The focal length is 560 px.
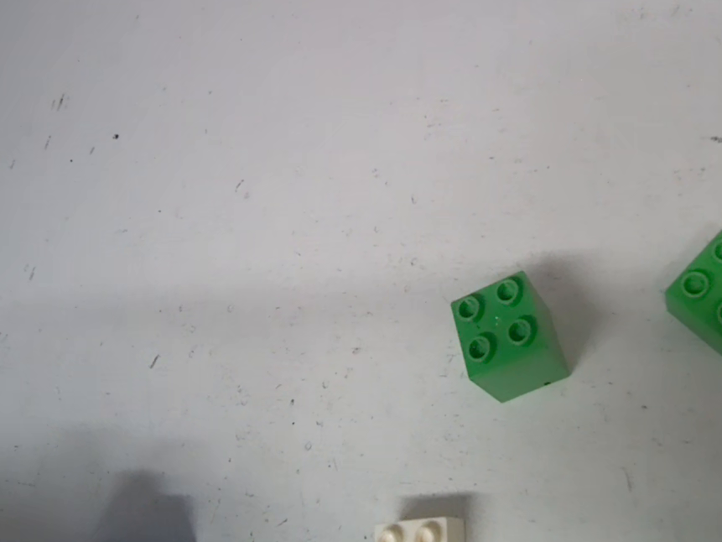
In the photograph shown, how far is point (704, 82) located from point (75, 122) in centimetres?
46.6

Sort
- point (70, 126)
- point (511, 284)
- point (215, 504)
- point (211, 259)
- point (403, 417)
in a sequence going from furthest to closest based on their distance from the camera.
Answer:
point (70, 126) → point (211, 259) → point (215, 504) → point (403, 417) → point (511, 284)

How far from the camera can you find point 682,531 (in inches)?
6.99

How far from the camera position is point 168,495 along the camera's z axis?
31.3 cm

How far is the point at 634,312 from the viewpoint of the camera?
217 millimetres

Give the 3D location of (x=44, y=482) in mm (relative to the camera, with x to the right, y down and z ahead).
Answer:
(-181, 118, 368)

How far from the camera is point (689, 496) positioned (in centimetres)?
18.0

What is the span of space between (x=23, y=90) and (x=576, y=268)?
1.766 feet

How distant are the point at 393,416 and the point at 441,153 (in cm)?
13.2

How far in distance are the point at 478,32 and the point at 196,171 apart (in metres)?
0.202

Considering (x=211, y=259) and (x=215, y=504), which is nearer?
(x=215, y=504)

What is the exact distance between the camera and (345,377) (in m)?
0.282

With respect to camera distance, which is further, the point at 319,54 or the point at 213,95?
the point at 213,95

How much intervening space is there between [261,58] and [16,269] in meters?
0.233

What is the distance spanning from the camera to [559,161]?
264 millimetres

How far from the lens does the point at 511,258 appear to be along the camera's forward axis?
25.8 cm

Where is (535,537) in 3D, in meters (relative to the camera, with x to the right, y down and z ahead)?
(0.068, 0.097, 0.204)

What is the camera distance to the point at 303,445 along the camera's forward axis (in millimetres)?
280

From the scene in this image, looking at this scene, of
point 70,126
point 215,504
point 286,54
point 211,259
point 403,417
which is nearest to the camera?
point 403,417

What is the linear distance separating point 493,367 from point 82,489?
26.3cm

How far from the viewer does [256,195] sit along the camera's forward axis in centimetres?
36.8

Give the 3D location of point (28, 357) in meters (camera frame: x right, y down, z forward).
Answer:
(-0.214, 0.057, 0.423)
